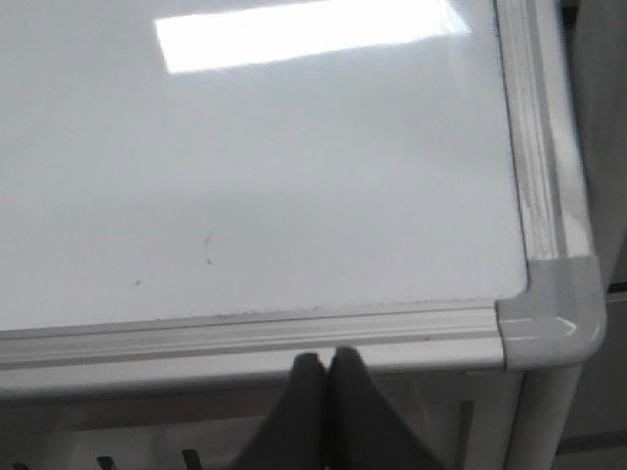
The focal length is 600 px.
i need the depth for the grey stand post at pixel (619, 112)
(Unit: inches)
About 6.7 inches.
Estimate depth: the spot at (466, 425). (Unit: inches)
About 11.1 inches.
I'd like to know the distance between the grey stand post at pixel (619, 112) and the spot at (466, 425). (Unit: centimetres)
About 16.8 centimetres.
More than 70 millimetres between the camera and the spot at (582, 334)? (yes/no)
Yes.
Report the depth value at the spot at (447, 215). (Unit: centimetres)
About 18.8 centimetres.
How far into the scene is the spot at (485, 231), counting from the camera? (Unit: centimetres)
About 18.6 centimetres.
